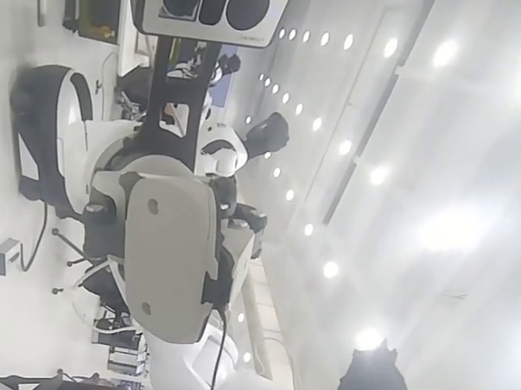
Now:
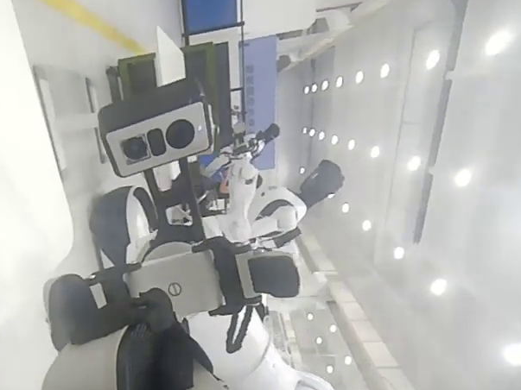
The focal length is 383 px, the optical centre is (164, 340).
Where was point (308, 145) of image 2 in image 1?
[260, 94]
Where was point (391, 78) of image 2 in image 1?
[351, 53]
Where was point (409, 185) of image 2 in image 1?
[335, 167]
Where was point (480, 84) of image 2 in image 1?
[419, 89]
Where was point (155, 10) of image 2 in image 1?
out of view
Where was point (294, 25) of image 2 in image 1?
out of view
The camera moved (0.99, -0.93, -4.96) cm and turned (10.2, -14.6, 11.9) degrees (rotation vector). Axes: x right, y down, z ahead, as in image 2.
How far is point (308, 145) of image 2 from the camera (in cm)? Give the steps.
Same point in image 1: (260, 94)
Lens distortion: small
With the camera's turn undone = (260, 94) rotated by (-10.2, 14.6, -11.9) degrees = (309, 143)
Shift in y = 143 − 145 = -2 px, too small to triangulate
Depth ≈ 630.6 cm
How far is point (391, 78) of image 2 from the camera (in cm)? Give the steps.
Same point in image 1: (351, 53)
Lens distortion: small
With the camera's turn undone = (351, 53) rotated by (-10.2, 14.6, -11.9) degrees = (394, 75)
Shift in x = 394 − 391 = 3 px, too small to triangulate
Depth ≈ 526.3 cm
